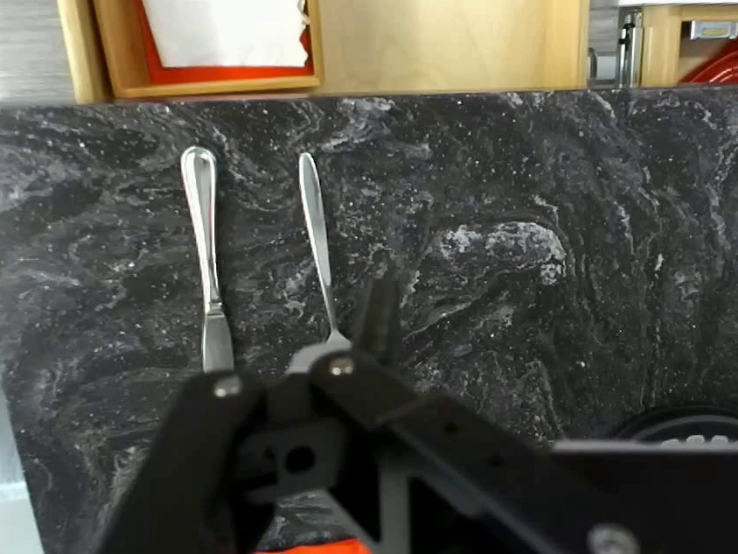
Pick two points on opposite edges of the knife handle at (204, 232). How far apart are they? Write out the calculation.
Real size ≈ 11.0 cm
Edge pixels: (196, 146), (212, 308)
Size in pixels = √((212 − 196)² + (308 − 146)²) = 163 px
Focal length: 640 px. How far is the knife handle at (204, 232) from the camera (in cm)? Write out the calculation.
Distance = focal length × real size / size in pixels = 640 × 11.0 / 163 = 43.2 cm
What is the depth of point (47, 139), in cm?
39.4
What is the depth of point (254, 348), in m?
0.455
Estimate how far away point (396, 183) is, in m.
0.436
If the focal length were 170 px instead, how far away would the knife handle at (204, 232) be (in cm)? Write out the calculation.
Distance = focal length × real size / size in pixels = 170 × 11.0 / 163 = 11.5 cm
